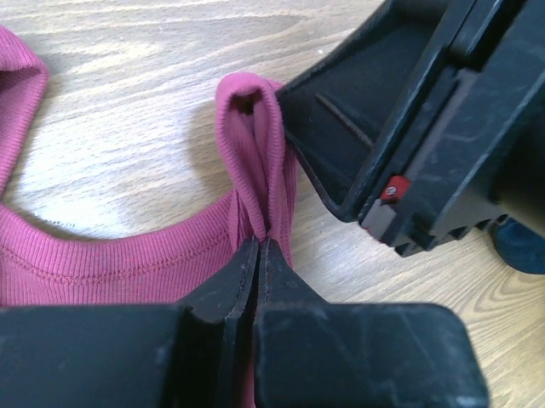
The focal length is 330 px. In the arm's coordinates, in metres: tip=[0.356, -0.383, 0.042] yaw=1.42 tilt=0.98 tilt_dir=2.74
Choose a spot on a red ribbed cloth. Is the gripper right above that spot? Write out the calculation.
Red ribbed cloth: at (154, 267)
Going straight down, the gripper lands at: (248, 242)
Gap right in the image ≈ -0.045 m
Gap up in the image ≈ -0.011 m
Image right, in the arm's axes = (cos(yaw), sin(yaw)) = (cos(1.42), sin(1.42)) = (0.150, 0.989)
Image up, in the arm's axes = (-sin(yaw), cos(yaw)) = (-0.989, 0.150)
Move = gap right × image right + gap up × image up = -0.045 × (0.150, 0.989) + (-0.011) × (-0.989, 0.150) = (0.004, -0.046) m
Target = tip + move = (0.356, -0.383) + (0.004, -0.046) = (0.360, -0.429) m
Distance to move = √(0.004² + (-0.046)²) = 0.046 m
Lined up (within 0.02 m)? 0.046 ≥ 0.02, so no
